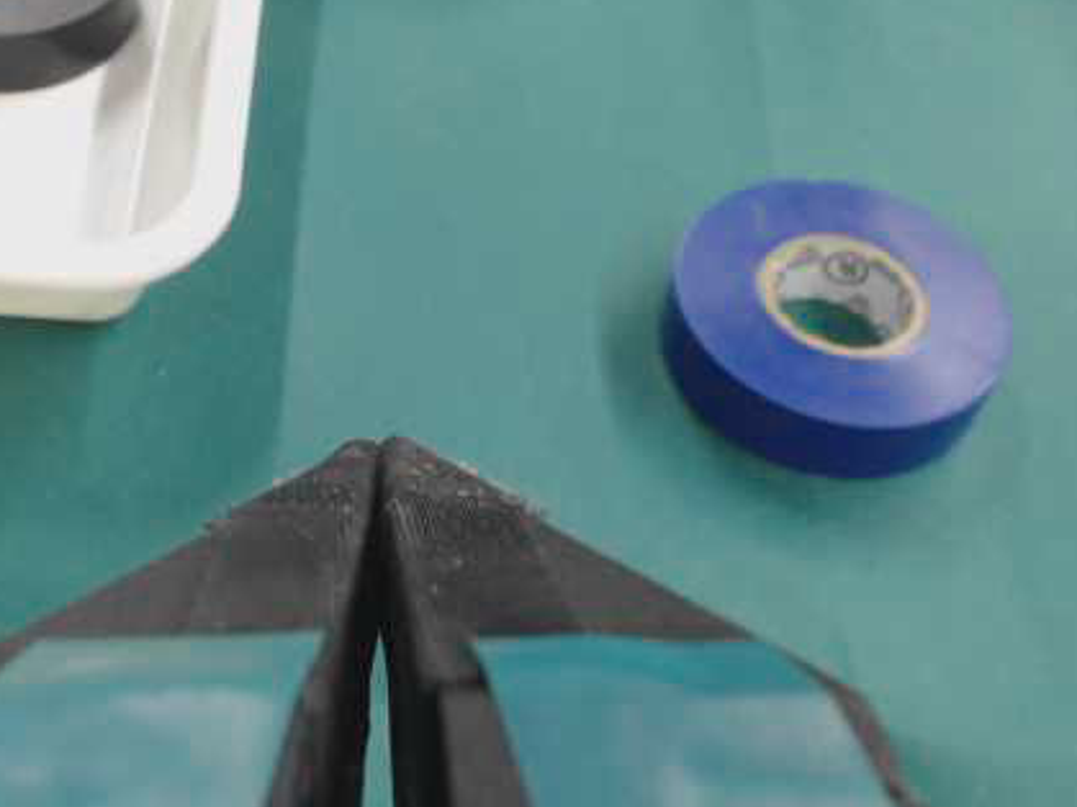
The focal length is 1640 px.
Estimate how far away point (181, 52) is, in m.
0.388
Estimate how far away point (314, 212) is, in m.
0.381
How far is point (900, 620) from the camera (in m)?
0.318
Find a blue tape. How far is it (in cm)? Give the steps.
Location: (821, 404)
Endpoints: (672, 293), (1001, 367)
Apparent span = √((1001 - 672)² + (367 - 293)²) = 337 px
Real span ≈ 6.8 cm
Depth = focal length · real span / apparent span = 1640 · 6.8 / 337 = 33.1 cm
